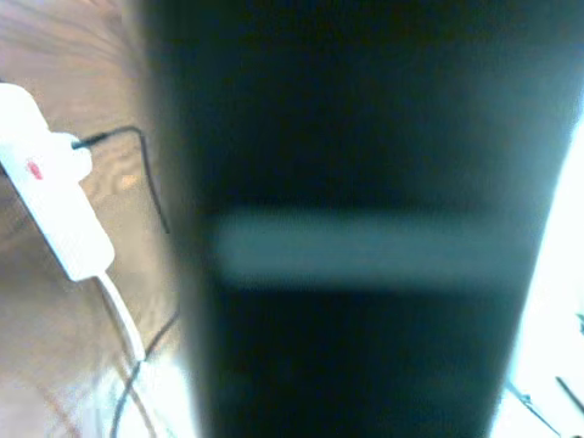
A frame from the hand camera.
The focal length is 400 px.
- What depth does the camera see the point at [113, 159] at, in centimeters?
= 59.8
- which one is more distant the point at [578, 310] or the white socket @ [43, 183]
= point at [578, 310]
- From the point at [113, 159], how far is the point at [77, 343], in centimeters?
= 28.0
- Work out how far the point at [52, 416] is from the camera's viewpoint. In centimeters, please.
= 37.2
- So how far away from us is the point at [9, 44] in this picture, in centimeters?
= 46.3
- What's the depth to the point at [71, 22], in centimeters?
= 60.1
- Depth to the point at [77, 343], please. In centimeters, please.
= 42.4
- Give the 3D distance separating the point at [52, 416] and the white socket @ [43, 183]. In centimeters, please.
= 21.7
